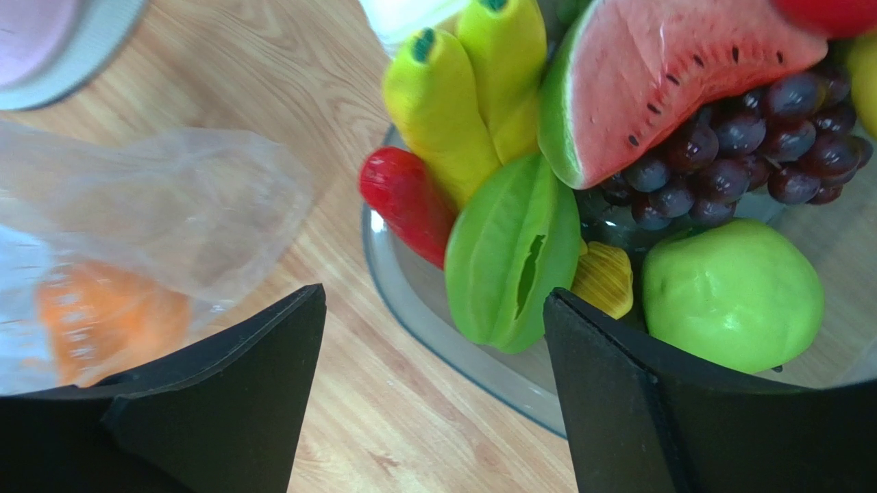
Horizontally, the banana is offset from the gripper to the right.
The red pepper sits 6.4 centimeters from the gripper's fingertips.
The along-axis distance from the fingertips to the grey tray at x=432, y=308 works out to 4.0 centimeters.
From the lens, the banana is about 15.9 centimeters away.
